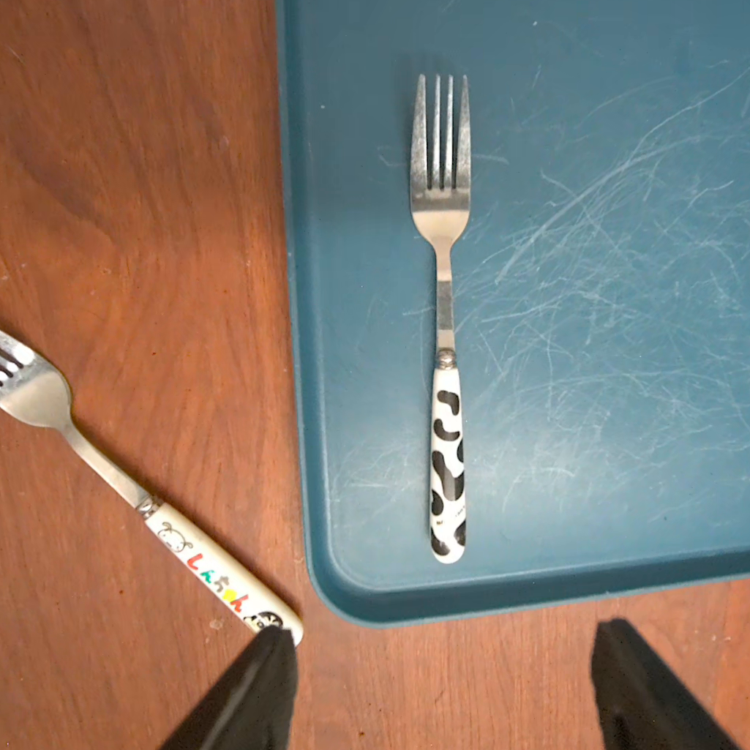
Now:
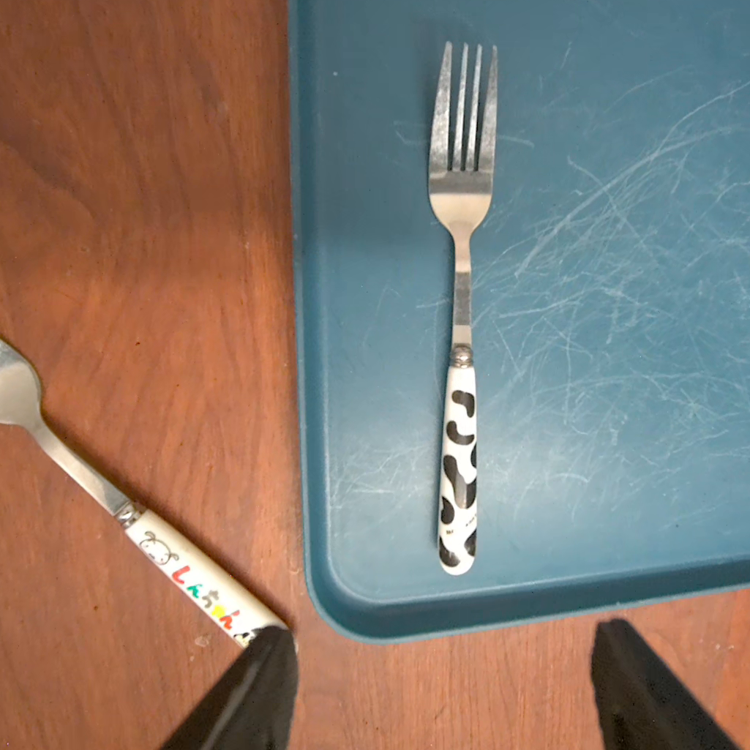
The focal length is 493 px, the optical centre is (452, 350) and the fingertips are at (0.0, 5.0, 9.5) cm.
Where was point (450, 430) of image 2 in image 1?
[437, 427]
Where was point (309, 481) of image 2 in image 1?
[308, 475]
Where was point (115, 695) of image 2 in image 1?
[140, 672]
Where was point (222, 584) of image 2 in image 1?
[232, 570]
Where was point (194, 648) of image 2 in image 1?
[209, 630]
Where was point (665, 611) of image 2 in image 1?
[658, 601]
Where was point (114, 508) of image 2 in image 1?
[135, 501]
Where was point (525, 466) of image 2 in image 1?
[512, 461]
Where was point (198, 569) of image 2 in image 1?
[210, 557]
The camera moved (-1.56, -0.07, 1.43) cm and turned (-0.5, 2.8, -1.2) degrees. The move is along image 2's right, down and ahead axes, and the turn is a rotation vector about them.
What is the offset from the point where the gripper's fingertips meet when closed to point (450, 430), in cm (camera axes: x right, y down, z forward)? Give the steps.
Match in image 1: (437, 427)
Lens distortion: small
Without the rotation = (437, 427) rotated by (0.5, -2.8, 1.2) degrees = (411, 422)
Disparity in x = 411 - 450 = -39 px
Pixels from centre = 411 - 452 = -41 px
Depth = (focal length * move right - pixels from centre * move ahead) / disparity = (493 * (-1.56) - (-41) * 1.43) / (-39) = (-769.08 - (-58.63)) / (-39) = -710.45 / (-39) = 18.2 cm
Right of the camera ≈ -0.1 cm
Down from the camera ≈ 2.8 cm
Offset = (right, down, depth) - fingertips = (-0.1, 2.8, 18.2) - (0.0, 5.0, 9.5) = (-0.1, -2.2, 8.7) cm
Between the fingers? no
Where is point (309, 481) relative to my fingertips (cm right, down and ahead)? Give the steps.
Match in image 1: (308, 475)
Lens distortion: small
Without the rotation = (308, 475) rotated by (0.5, -2.8, 1.2) degrees = (279, 469)
Disparity in x = 279 - 309 = -30 px
Pixels from centre = 279 - 452 = -173 px
Depth = (focal length * move right - pixels from centre * move ahead) / disparity = (493 * (-1.56) - (-173) * 1.43) / (-30) = (-769.08 - (-247.39)) / (-30) = -521.69 / (-30) = 17.4 cm
Right of the camera ≈ -5.1 cm
Down from the camera ≈ 4.3 cm
Offset = (right, down, depth) - fingertips = (-5.1, 4.3, 17.4) - (0.0, 5.0, 9.5) = (-5.1, -0.7, 7.9) cm
Between the fingers? no
